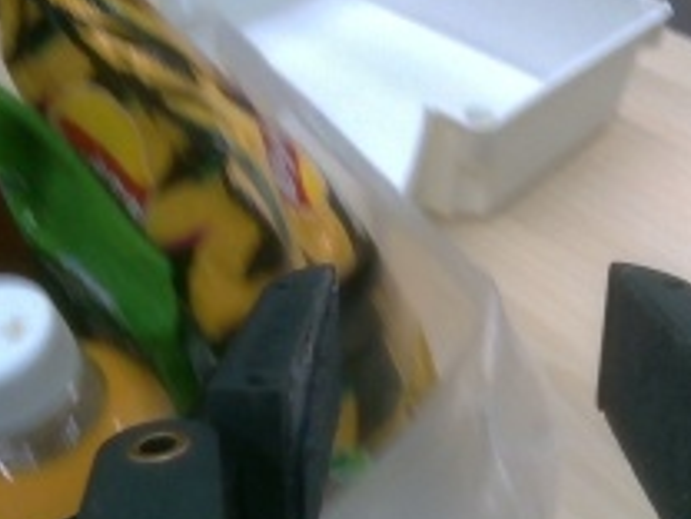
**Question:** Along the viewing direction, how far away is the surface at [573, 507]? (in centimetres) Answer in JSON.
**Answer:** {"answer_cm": 29.2}

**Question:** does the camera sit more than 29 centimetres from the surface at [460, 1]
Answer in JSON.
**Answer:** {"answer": true}

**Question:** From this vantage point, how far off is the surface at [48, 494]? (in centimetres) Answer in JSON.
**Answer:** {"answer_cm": 15.8}

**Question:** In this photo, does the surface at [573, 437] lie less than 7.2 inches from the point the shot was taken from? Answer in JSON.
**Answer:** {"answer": false}

